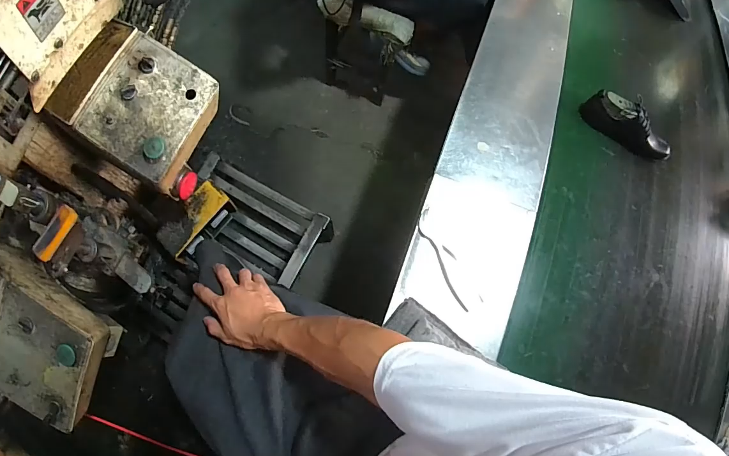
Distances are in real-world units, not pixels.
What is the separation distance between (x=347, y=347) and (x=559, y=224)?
2.017 feet

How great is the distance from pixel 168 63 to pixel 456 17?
2.914ft

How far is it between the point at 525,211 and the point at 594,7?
2.636 feet

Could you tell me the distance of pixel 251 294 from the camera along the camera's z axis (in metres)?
0.573

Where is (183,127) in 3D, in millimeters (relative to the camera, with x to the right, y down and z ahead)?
(-350, -184, 680)

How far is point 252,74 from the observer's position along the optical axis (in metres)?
1.632

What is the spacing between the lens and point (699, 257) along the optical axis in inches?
30.72

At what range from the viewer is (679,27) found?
1010mm

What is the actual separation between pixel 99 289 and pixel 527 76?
1.420 metres

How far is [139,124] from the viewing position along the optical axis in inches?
25.26

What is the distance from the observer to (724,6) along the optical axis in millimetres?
1115

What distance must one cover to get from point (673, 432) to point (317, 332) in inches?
13.70

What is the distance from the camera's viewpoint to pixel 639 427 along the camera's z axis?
0.493 ft

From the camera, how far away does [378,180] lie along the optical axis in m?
1.460

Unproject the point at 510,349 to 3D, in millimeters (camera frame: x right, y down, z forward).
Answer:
(282, 243, 715)

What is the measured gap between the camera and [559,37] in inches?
34.16

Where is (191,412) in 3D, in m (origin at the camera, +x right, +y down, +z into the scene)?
(-0.311, 0.319, 0.586)
